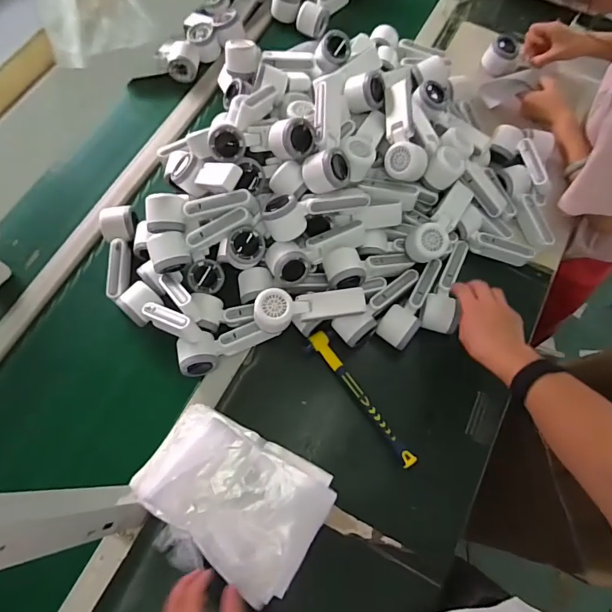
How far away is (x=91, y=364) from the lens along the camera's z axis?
0.689 meters

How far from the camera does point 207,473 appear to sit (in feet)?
1.956

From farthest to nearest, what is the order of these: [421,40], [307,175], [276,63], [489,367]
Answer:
[421,40], [276,63], [307,175], [489,367]

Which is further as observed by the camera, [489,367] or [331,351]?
[331,351]

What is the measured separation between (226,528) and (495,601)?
360 mm

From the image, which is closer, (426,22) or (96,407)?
(96,407)

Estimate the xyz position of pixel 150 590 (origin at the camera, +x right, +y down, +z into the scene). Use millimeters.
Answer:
(-207, 377, 587)

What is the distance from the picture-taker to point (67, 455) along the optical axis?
0.648 metres

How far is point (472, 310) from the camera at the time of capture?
0.610m

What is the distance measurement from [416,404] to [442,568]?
0.226m

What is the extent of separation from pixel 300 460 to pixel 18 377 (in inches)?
17.86

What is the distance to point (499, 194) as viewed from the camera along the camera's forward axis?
77.9 centimetres

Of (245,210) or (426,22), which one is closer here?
(245,210)

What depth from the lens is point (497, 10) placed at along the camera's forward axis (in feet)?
3.284

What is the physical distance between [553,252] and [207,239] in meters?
0.597

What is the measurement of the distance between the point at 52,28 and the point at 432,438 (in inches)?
25.40

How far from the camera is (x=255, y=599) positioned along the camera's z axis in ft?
1.817

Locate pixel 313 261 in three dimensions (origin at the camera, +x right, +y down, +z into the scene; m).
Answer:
(0.011, -0.070, 0.700)

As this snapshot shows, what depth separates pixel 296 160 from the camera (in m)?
0.680

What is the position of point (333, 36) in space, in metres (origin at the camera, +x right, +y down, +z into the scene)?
(0.049, -0.487, 0.799)

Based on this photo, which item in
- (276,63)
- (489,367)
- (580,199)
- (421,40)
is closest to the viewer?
(489,367)

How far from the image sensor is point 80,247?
2.531ft

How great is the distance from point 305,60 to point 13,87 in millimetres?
739
